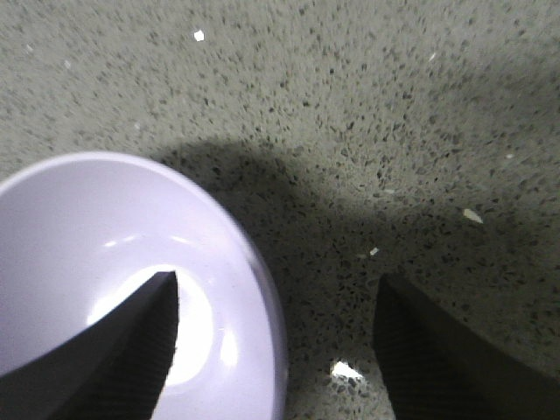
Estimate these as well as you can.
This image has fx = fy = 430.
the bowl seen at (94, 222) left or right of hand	left
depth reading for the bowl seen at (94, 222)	17.2 cm
